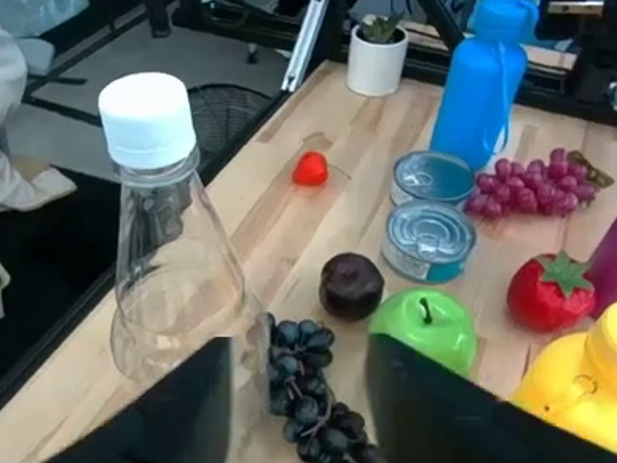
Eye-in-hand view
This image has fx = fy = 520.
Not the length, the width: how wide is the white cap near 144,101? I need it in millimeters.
29 mm.

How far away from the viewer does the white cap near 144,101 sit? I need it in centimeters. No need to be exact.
17 cm.

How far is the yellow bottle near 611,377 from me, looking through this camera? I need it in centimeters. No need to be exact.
24 cm.

